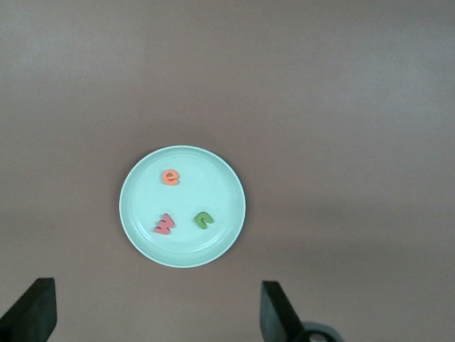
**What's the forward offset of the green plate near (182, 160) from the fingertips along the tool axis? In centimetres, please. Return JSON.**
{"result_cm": 39.5}

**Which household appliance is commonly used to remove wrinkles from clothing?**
An iron

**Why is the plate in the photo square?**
The plate is not square; it is round.

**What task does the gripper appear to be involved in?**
It appears to be handling small letter-shaped pieces that are placed on a plate.

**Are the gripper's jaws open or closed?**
Open

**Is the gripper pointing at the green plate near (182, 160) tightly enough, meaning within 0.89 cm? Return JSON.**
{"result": false}

